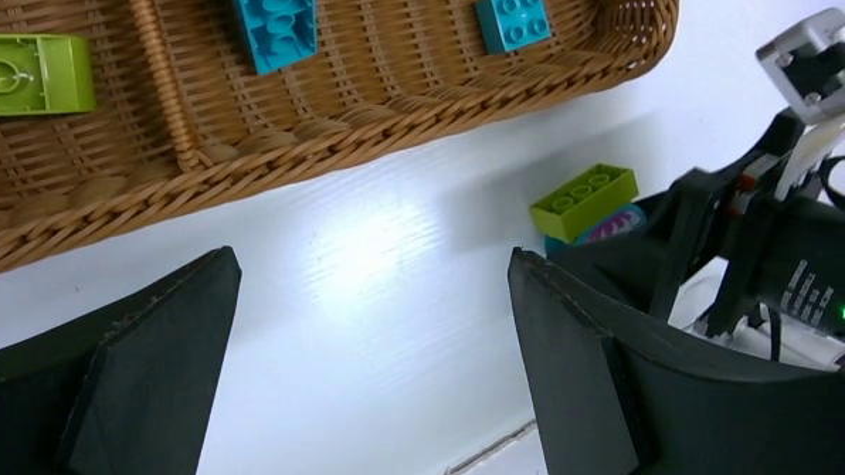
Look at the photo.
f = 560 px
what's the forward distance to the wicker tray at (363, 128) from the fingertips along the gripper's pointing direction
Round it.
10 centimeters along the approach axis.
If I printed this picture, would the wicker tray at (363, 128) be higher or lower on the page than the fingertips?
In the picture, the wicker tray at (363, 128) appears higher than the fingertips.
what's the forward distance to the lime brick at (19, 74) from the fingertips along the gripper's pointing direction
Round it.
10 centimeters along the approach axis.
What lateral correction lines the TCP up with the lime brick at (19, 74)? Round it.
Estimate: 14 centimeters to the left.
